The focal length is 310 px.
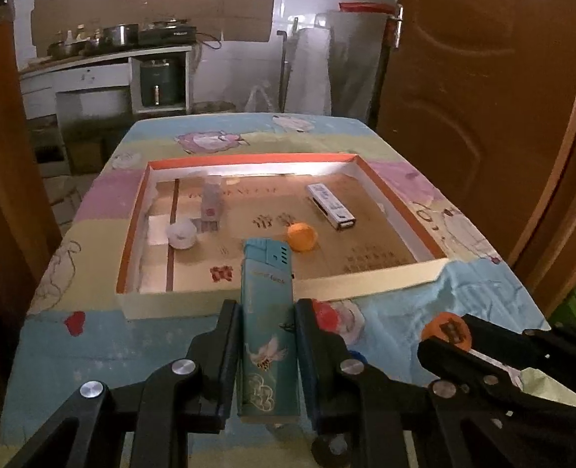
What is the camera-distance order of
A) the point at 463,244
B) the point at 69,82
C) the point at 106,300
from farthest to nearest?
the point at 69,82
the point at 463,244
the point at 106,300

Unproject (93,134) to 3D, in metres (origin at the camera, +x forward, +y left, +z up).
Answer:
(1.592, 1.235, 0.636)

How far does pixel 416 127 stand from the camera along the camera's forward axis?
0.932 metres

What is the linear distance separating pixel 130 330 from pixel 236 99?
2.108m

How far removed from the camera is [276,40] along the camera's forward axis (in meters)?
1.845

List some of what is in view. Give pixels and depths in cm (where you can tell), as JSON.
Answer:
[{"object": "teal lighter", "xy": [268, 320], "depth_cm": 11.8}, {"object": "shallow cardboard box", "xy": [355, 284], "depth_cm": 25.4}, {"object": "orange cap", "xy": [302, 236], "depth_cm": 30.7}, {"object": "white cap", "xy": [182, 234], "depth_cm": 28.9}, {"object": "clear small bottle", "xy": [210, 205]}, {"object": "white USB stick", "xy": [331, 206], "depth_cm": 34.9}]

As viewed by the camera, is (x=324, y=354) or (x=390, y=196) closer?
(x=324, y=354)

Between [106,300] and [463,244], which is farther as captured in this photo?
[463,244]

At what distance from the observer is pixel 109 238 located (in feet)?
0.945

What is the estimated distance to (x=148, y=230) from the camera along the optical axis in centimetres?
30.6

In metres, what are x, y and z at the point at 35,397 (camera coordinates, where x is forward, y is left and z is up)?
(0.143, 0.184, -0.124)

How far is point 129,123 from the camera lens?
5.380 feet

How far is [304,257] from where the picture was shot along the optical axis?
30.1 centimetres

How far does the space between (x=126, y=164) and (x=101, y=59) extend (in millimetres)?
1347

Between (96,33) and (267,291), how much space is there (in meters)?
2.339

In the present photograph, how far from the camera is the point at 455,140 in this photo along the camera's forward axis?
29.23 inches

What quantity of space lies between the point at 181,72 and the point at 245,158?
1483mm

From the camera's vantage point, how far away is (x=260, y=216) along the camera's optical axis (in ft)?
1.120
